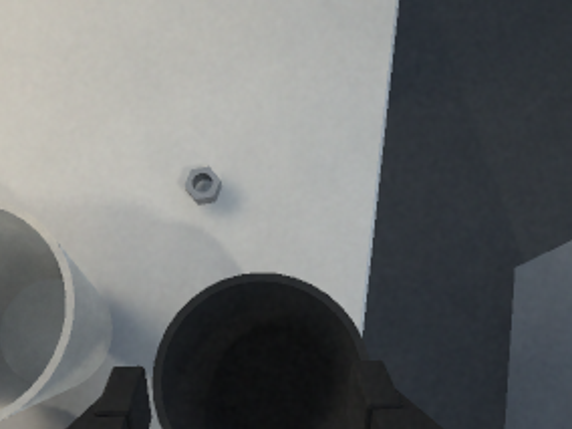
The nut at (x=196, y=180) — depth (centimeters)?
25.6 cm
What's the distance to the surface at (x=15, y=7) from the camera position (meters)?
0.294 m
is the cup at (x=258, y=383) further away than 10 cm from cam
yes
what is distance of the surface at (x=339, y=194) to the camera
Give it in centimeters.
25.9 cm
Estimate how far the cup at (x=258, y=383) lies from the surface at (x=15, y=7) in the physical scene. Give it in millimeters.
252 mm
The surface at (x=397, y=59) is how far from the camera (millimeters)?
1052 mm
